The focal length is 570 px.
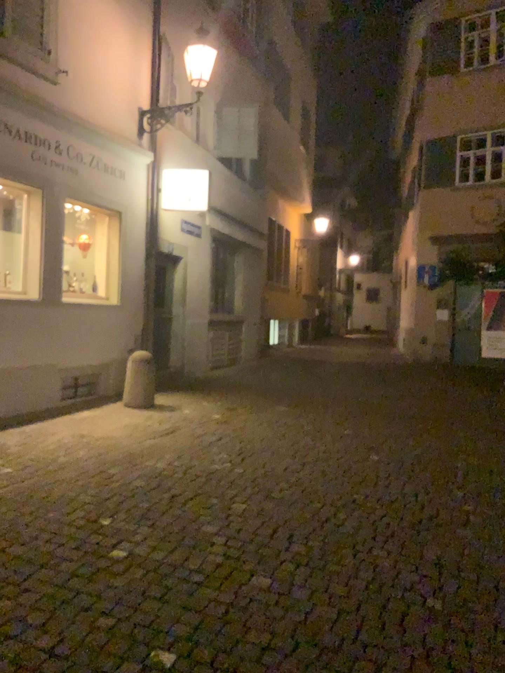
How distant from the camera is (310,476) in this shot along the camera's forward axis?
4.72 meters

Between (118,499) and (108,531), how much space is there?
19.3 inches

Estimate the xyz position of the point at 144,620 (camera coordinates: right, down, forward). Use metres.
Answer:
(-0.48, 1.32, 2.55)

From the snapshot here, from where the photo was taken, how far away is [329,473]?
4.82 metres

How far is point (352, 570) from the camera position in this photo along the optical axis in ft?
10.3

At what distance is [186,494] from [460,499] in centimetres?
212

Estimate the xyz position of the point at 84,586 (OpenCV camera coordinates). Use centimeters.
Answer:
(-83, 127, 280)

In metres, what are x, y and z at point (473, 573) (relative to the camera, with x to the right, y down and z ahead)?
(1.28, 1.41, 3.27)

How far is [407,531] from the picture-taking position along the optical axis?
3736 mm

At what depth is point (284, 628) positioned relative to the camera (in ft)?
8.44

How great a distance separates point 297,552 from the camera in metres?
3.32

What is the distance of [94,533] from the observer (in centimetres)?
337

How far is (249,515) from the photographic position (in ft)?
12.5

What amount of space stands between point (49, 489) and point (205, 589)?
5.46 ft

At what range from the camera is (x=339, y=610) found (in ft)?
9.02
